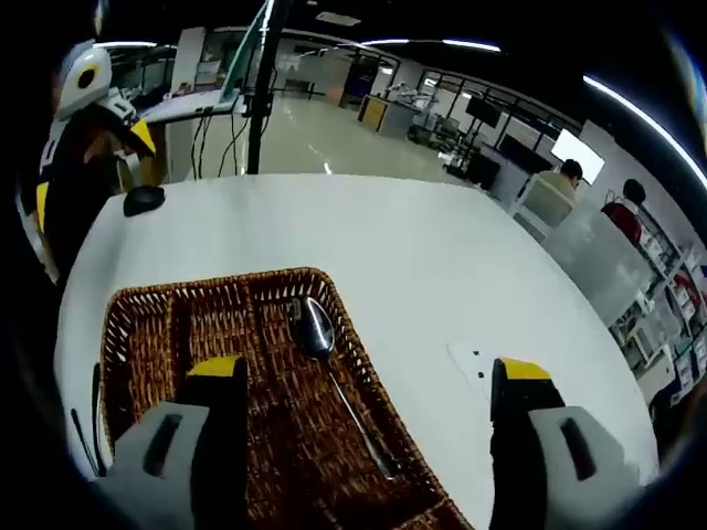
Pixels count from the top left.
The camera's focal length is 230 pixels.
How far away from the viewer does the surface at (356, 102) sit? Depth: 534.0 cm.
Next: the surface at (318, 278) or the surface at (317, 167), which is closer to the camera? Should be the surface at (318, 278).
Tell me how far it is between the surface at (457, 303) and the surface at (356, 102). approx 661.9 cm
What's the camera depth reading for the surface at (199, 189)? It's roughly 36.2 cm from the lens.
